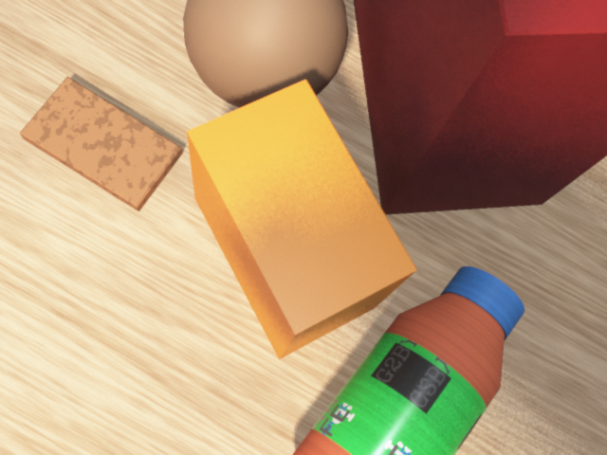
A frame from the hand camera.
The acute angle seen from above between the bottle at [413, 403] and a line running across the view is 51°.
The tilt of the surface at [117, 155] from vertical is 90°.
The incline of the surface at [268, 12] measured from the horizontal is 23°.
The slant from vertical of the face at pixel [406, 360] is 56°.
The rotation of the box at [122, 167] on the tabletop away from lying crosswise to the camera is 32°.
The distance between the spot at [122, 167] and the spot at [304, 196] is 10 cm.
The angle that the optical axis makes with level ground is 72°.
